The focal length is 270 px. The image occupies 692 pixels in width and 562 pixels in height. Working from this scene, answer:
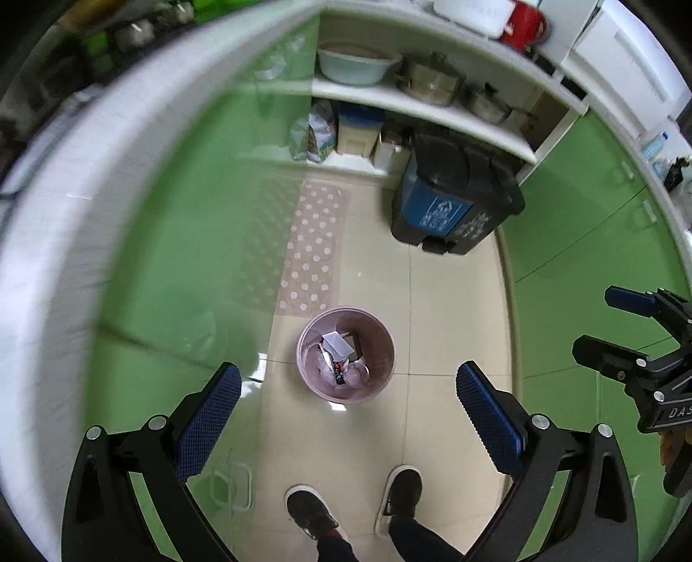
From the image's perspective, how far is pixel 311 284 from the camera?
0.91 metres

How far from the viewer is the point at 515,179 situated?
736 millimetres

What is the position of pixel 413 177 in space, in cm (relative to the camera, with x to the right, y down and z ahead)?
(20.0, -34.7, 74.3)

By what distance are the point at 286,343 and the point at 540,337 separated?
2.877 feet

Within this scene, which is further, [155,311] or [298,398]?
[298,398]

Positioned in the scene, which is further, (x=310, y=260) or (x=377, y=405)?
(x=310, y=260)

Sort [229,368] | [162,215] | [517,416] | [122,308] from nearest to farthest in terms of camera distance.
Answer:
[517,416] → [229,368] → [122,308] → [162,215]

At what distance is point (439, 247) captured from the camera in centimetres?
98.5

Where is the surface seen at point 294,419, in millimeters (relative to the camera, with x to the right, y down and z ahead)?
(-166, 401, 756)

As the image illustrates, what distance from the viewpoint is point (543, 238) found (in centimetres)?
77.5

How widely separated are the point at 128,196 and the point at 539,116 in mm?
1325

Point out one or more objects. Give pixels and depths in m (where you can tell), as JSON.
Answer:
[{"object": "dotted pink mat", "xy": [312, 247], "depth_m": 0.955}, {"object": "small pink waste basket", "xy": [314, 387]}, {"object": "basin", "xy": [359, 65], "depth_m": 0.605}]

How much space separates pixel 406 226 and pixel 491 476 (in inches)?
39.67

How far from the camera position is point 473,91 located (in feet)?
2.27

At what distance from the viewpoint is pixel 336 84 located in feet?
2.33

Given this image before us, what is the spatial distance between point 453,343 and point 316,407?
52.7cm

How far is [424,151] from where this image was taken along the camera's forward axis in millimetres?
696

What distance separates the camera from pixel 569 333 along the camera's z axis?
616 millimetres
